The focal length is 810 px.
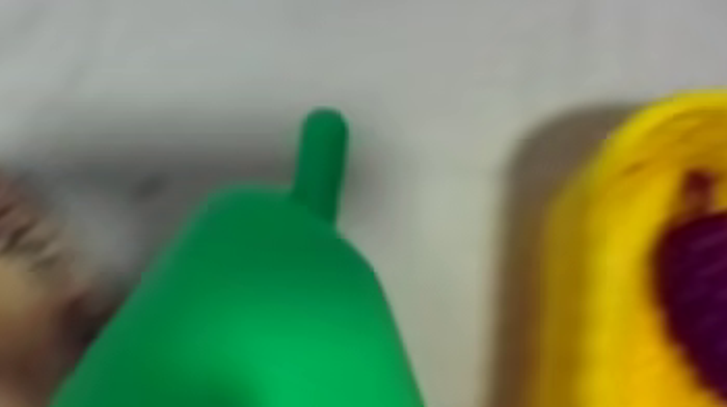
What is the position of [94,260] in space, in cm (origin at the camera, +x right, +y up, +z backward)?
(-11.8, -2.5, -34.3)

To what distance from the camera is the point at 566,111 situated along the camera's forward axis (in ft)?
1.32

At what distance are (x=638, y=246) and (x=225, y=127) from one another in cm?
20.2

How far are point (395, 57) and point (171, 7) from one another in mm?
110

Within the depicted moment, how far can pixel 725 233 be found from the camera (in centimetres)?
36.2

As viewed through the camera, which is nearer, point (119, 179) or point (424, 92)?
point (119, 179)

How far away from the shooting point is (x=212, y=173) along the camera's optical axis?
363 mm

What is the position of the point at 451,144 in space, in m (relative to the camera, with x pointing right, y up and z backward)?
(0.042, 0.028, -0.387)

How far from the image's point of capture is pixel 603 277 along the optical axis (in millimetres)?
356

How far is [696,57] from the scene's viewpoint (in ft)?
1.39

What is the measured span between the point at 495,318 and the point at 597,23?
0.17 meters

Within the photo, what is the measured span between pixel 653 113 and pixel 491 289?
0.406 feet

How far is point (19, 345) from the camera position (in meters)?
0.33

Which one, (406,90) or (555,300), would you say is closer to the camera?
(555,300)

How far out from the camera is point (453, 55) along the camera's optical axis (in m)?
0.39

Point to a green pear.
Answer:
(248, 372)

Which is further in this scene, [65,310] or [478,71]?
[478,71]

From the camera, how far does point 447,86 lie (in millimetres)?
391
